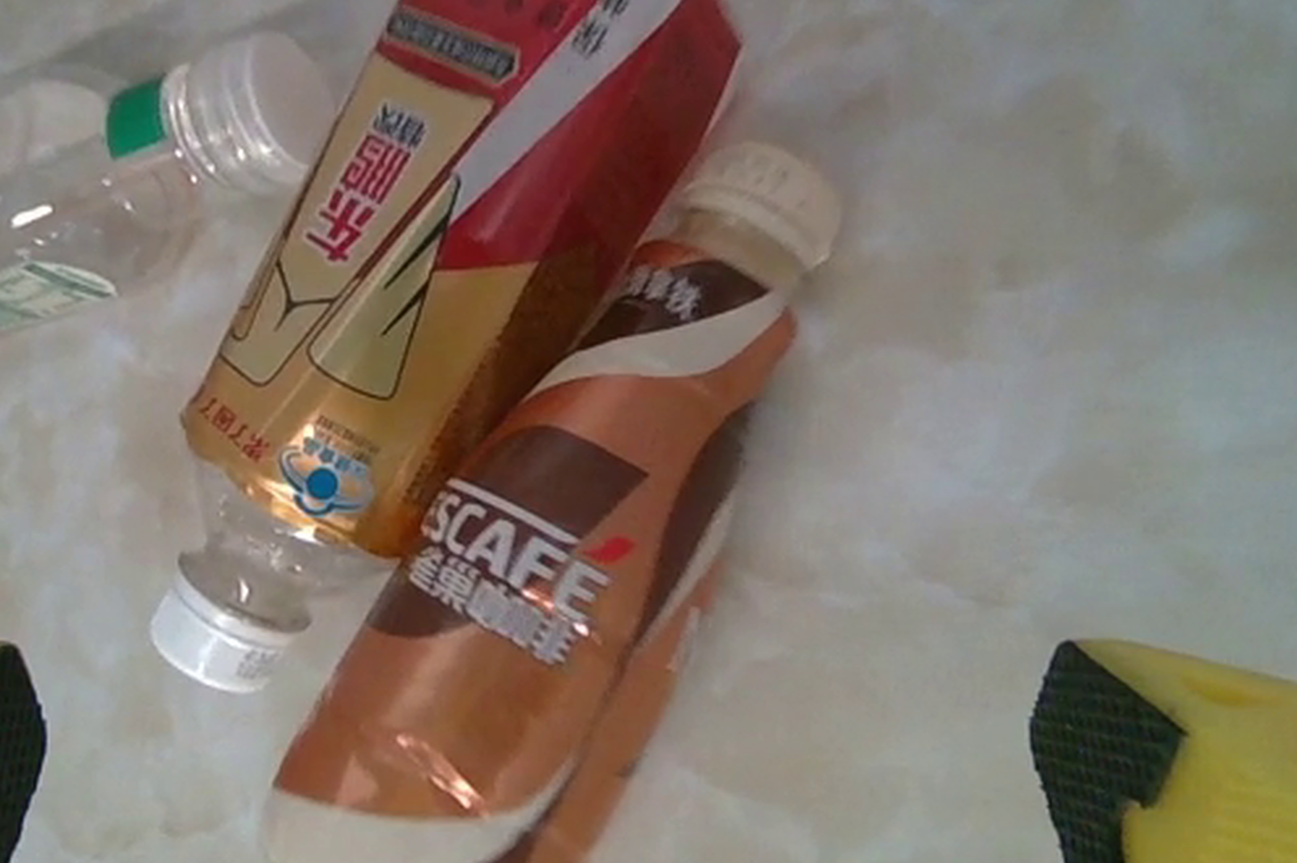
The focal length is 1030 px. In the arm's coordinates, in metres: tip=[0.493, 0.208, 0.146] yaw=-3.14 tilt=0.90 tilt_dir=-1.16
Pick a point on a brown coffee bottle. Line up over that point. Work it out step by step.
Brown coffee bottle: pixel (560, 555)
Spot straight below the gripper: (828, 685)
Gap right in the picture ~ -0.032 m
Gap up in the picture ~ 0.022 m
Picture right, in the arm's axes = (cos(yaw), sin(yaw)) = (cos(-3.14), sin(-3.14)) = (-1.000, -0.002)
Picture up, in the arm's axes = (-sin(yaw), cos(yaw)) = (0.002, -1.000)
Move = gap right * picture right + gap up * picture up = -0.032 * (-1.000, -0.002) + 0.022 * (0.002, -1.000) = (0.032, -0.022) m
Target = tip + move = (0.493, 0.208) + (0.032, -0.022) = (0.525, 0.186) m
Distance to move = sqrt(0.032**2 + (-0.022)**2) = 0.039 m
Lined up to begin with (within 0.02 m)? 0.039 >= 0.02, so no
